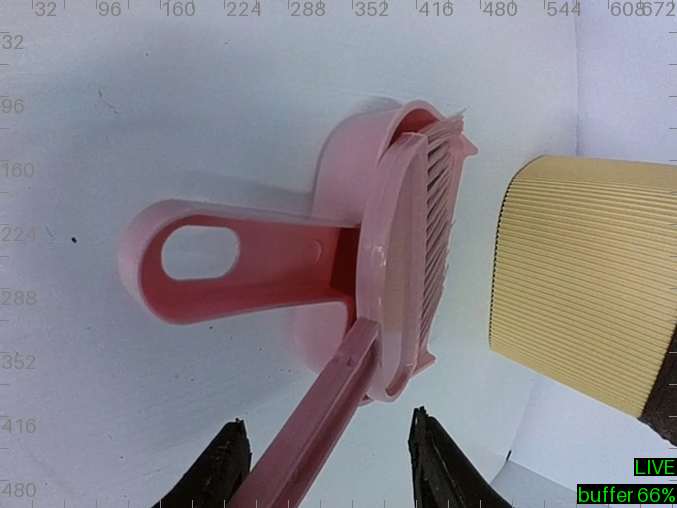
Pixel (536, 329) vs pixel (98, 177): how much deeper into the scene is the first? approx. 18.6 cm
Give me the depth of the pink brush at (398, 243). approx. 12.2 cm
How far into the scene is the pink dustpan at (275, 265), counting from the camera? approx. 10.6 cm
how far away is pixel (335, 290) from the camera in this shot approx. 12.9 cm
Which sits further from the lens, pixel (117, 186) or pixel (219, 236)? pixel (219, 236)
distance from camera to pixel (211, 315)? approx. 8.3 cm
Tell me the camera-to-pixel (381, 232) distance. approx. 11.1 cm
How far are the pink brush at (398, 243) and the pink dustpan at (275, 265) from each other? approx. 4.3 cm
